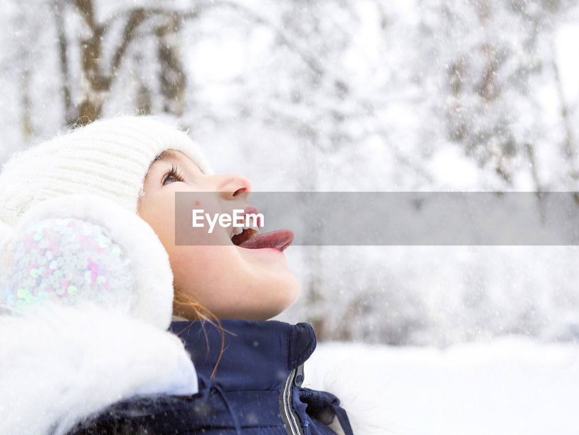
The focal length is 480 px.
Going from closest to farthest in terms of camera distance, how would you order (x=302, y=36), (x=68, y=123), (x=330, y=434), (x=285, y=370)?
1. (x=285, y=370)
2. (x=330, y=434)
3. (x=68, y=123)
4. (x=302, y=36)

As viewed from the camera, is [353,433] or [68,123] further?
[68,123]

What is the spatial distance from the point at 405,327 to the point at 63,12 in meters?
4.49

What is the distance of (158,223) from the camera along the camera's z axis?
85 cm

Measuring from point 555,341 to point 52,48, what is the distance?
16.1 feet

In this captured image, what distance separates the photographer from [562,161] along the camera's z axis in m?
4.43

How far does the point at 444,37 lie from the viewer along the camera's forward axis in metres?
4.50

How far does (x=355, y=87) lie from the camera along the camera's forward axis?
4177 millimetres

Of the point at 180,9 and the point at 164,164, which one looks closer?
the point at 164,164

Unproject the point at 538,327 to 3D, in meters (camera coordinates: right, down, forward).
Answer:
(2.45, 1.09, 4.75)

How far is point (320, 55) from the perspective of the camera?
4.15 meters

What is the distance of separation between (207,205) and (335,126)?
3.48 meters

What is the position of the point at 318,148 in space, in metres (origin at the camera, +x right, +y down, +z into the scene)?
(0.27, -0.64, 4.48)

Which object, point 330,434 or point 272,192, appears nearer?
point 330,434

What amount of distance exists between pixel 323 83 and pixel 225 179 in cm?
346

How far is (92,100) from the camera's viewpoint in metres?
3.11

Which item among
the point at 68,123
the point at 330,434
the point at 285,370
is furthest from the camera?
the point at 68,123

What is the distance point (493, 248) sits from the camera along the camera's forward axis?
4.92 metres

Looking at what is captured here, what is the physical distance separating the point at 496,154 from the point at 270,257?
4145 mm

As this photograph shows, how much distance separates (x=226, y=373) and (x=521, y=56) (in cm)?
461

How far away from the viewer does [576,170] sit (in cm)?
441

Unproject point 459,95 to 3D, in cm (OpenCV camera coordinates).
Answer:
(159, -114, 452)

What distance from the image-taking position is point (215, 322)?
0.77 meters
